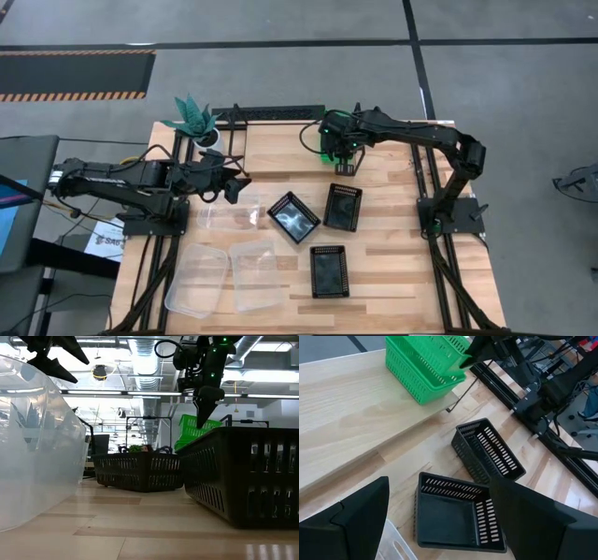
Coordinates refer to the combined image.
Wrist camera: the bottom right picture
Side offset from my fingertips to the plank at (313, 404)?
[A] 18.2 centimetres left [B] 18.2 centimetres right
[A] 18.2 centimetres left
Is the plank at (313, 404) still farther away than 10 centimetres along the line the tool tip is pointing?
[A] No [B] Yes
[B] Yes
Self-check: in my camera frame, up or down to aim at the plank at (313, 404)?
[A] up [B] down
[A] up
